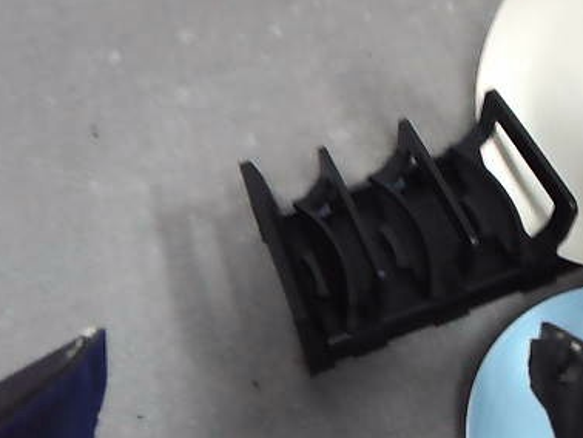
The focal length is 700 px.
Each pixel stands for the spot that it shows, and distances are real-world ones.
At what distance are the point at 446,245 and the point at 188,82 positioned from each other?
0.898 ft

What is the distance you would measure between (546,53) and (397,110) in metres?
0.130

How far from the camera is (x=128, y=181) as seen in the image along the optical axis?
54.9cm

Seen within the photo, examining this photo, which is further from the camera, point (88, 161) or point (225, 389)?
point (88, 161)

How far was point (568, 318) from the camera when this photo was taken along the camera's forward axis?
0.423 meters

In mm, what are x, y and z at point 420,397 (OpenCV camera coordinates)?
(79, 109, 426)

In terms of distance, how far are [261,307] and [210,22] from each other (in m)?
0.296

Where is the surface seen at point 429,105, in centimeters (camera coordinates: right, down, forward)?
(11.0, -9.1, 55.4)

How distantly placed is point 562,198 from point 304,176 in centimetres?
19.6

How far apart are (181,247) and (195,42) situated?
215 millimetres

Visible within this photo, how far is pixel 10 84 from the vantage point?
626mm

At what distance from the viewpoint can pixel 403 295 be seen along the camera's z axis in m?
0.447

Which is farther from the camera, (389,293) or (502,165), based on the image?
(502,165)

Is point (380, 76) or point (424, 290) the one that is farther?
point (380, 76)

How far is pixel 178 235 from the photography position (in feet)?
1.690

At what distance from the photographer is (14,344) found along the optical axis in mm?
482

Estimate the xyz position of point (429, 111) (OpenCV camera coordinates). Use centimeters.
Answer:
(11.0, -8.5, 55.1)

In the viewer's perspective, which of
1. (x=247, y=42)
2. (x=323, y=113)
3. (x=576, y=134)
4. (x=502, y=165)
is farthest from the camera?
(x=247, y=42)

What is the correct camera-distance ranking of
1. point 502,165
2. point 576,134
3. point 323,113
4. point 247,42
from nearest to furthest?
point 576,134
point 502,165
point 323,113
point 247,42

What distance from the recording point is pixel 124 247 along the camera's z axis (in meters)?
0.515

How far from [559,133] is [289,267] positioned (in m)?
0.203

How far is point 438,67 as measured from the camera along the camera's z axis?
0.575 metres

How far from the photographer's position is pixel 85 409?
11.9 centimetres
